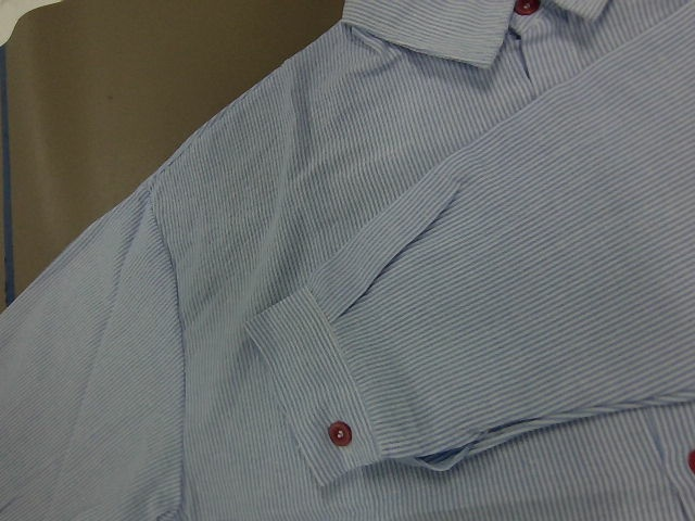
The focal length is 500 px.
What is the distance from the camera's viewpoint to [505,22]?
0.896ft

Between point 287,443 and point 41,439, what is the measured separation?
0.192m

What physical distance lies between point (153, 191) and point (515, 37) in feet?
0.832

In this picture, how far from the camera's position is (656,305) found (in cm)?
22.5

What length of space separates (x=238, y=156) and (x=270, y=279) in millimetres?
92

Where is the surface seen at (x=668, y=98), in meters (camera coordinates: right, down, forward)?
(0.153, -0.077, 0.240)

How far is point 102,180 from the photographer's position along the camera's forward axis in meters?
0.377

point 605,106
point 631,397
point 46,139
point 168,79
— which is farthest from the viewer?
point 46,139

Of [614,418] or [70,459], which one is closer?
[614,418]

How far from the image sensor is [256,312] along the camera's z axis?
11.90 inches

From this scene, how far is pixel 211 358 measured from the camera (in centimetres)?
31.1

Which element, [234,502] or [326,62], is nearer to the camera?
[234,502]

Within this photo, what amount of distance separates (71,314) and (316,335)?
200 millimetres

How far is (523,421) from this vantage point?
0.237 m

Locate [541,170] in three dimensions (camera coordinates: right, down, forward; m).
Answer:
(0.098, -0.045, 0.255)

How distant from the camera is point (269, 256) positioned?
30.4 centimetres

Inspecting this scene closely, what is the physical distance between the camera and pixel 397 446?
0.248m

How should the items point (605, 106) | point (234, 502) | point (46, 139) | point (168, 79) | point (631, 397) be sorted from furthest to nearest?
point (46, 139) > point (168, 79) > point (234, 502) > point (605, 106) > point (631, 397)

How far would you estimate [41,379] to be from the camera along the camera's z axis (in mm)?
362

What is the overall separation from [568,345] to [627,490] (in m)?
0.065

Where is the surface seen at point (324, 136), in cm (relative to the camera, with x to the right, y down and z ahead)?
(-1.5, -7.6, 31.0)

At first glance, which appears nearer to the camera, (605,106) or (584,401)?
(584,401)

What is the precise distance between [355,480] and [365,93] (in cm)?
22.1
